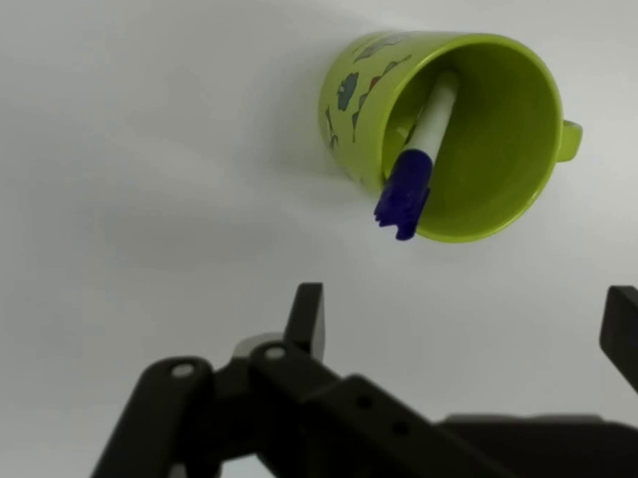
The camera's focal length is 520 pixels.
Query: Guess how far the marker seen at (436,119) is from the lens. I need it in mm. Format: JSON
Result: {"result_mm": 226}
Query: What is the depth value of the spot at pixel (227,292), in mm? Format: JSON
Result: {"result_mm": 300}
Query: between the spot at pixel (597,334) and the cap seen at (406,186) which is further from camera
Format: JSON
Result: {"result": "spot at pixel (597,334)"}
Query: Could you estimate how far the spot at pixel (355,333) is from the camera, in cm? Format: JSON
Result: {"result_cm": 33.1}
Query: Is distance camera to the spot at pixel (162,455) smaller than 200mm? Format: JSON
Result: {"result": true}
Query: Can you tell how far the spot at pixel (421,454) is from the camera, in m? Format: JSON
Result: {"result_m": 0.076}
